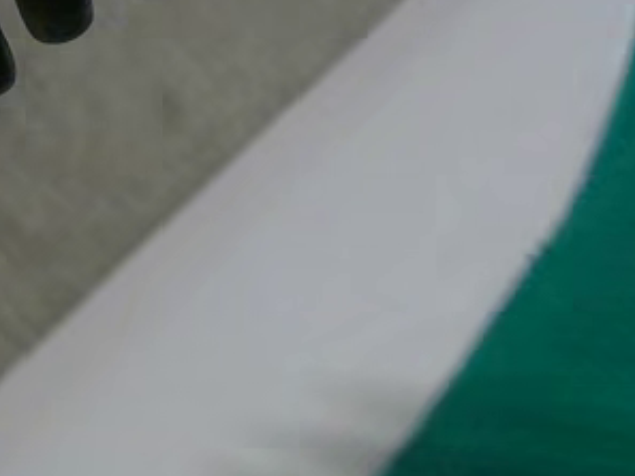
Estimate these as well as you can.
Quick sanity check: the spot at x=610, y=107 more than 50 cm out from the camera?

no

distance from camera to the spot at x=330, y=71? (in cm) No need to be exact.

79 cm

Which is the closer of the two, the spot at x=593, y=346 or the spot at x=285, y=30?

the spot at x=593, y=346

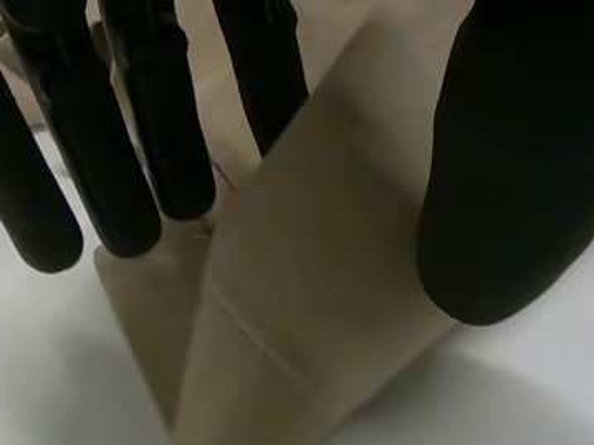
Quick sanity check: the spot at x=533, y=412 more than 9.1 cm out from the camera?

yes

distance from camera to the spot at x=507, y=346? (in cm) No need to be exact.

15 cm

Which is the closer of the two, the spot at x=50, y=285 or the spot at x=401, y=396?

the spot at x=401, y=396

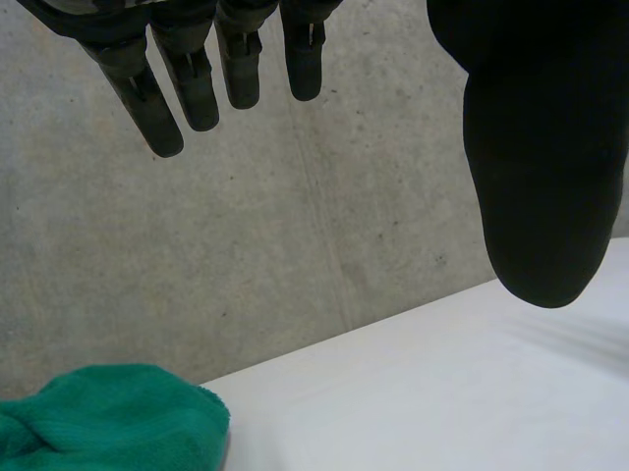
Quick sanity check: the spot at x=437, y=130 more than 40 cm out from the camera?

yes

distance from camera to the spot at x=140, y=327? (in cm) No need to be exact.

61 cm

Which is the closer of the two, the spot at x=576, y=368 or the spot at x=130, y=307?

the spot at x=576, y=368

